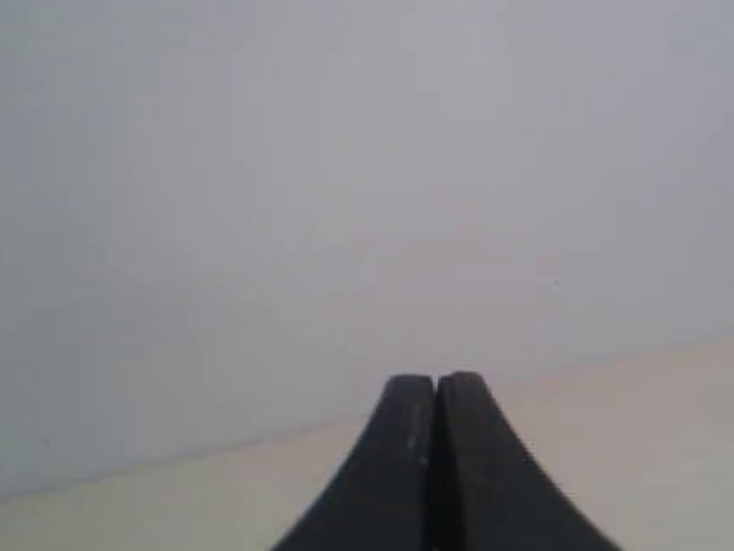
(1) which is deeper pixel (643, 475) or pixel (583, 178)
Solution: Pixel (583, 178)
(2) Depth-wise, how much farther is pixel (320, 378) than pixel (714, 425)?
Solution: 0.142 meters
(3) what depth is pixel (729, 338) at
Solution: 0.719 meters
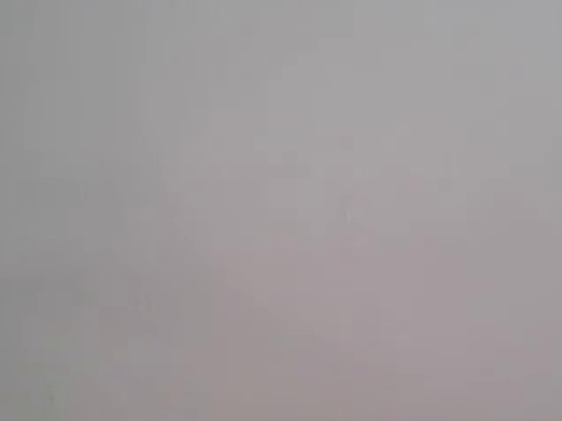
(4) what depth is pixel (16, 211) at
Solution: 0.731 meters
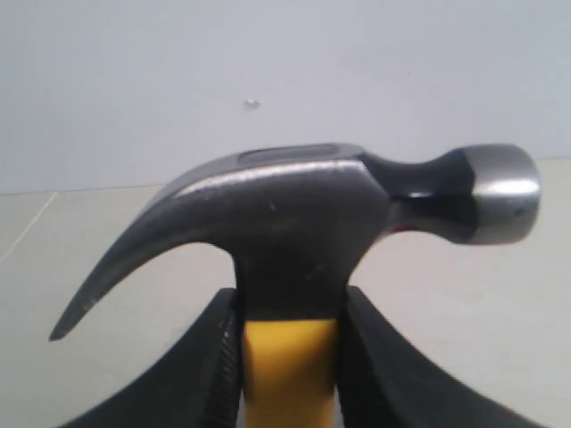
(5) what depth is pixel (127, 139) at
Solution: 0.661 meters
